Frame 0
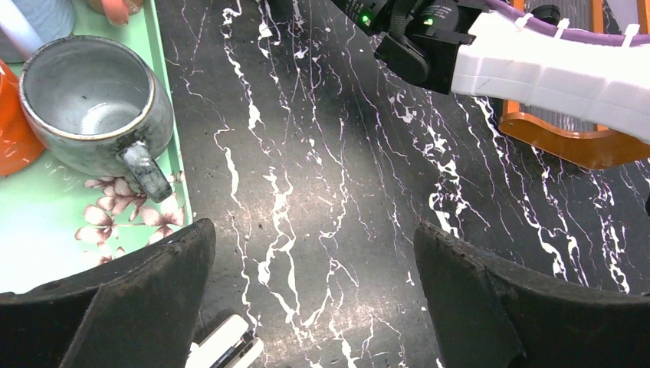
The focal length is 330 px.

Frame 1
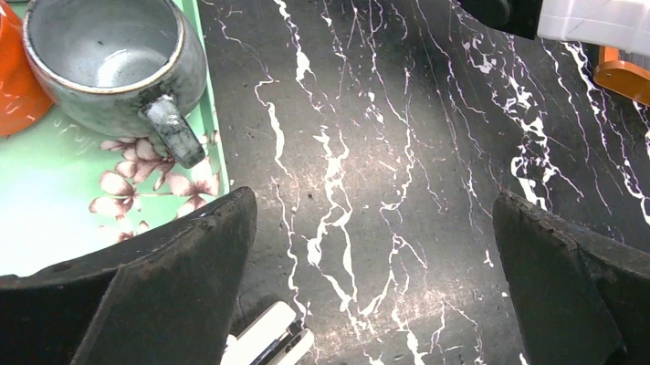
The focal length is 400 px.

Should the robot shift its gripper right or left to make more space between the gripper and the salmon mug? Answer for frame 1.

right

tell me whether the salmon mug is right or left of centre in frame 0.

left

